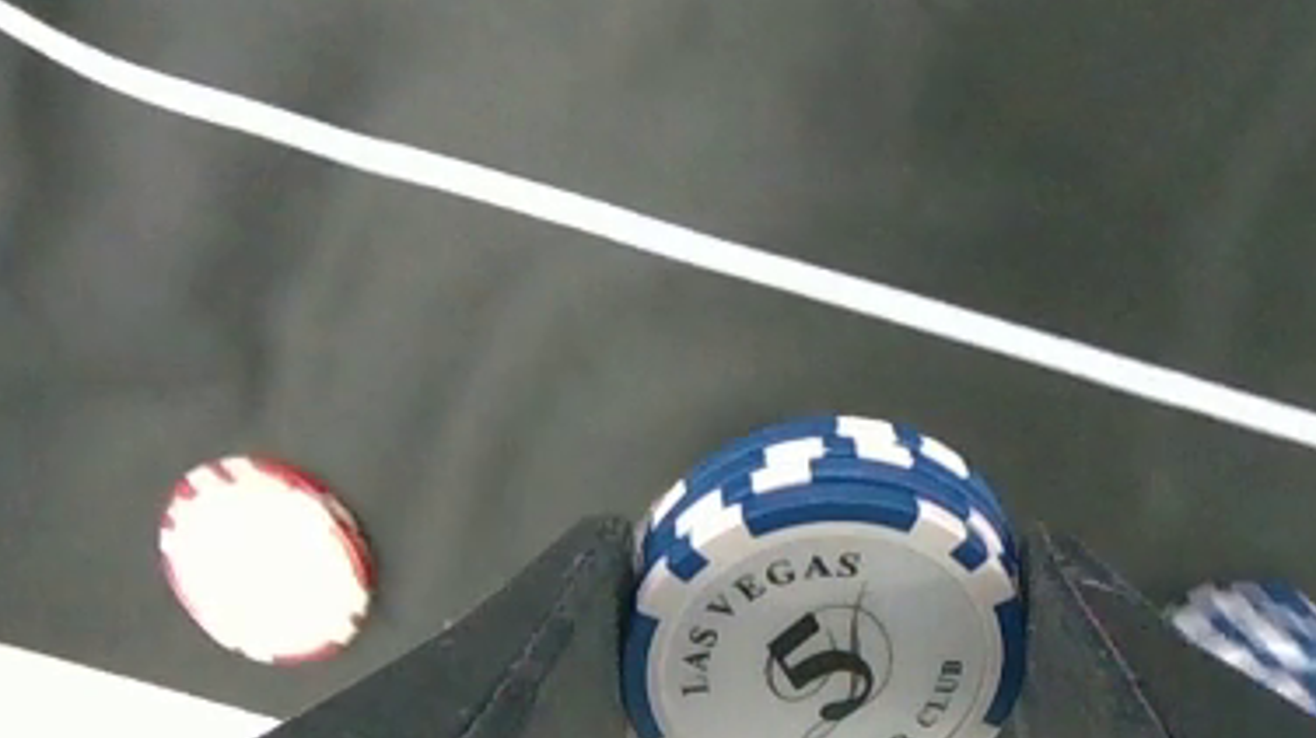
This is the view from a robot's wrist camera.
- Which side edge of the image is the red-edged chip at <267, 557> not nearer to than the blue-and-white chip at <827, 634>, right or left?
- Right.
- Moving straight from the camera at a steady speed, which of the red-edged chip at <267, 557> or the blue-and-white chip at <827, 634> would be reached later?
- The red-edged chip.
- Does moving the red-edged chip at <267, 557> rightward, as the camera sees it, eat into the gap between it and the blue-and-white chip at <827, 634>?
- Yes.
